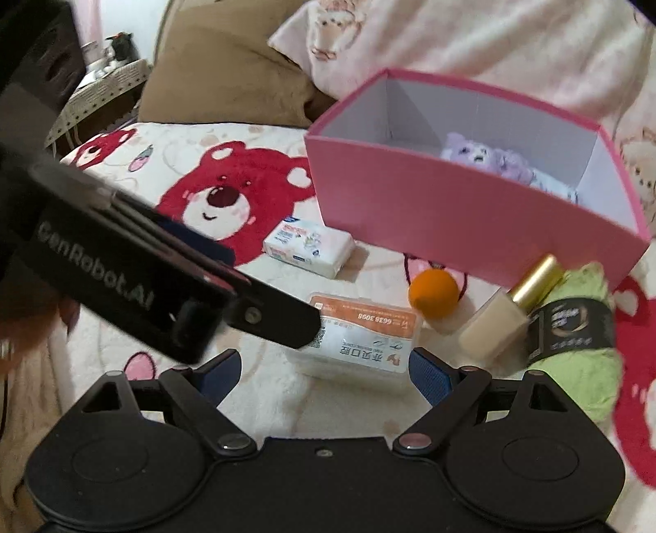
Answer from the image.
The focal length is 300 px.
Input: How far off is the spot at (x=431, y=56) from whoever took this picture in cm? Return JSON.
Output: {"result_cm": 29.8}
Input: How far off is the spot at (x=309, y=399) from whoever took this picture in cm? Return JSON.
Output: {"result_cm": 20.8}
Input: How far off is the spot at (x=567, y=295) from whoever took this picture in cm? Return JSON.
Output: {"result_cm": 16.1}
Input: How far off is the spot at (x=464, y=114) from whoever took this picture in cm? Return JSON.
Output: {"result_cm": 30.3}
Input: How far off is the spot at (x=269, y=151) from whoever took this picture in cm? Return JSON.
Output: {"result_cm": 40.9}
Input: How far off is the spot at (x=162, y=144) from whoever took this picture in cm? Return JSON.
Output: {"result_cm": 50.9}
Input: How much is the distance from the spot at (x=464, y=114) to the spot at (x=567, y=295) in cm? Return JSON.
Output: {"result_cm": 25.8}
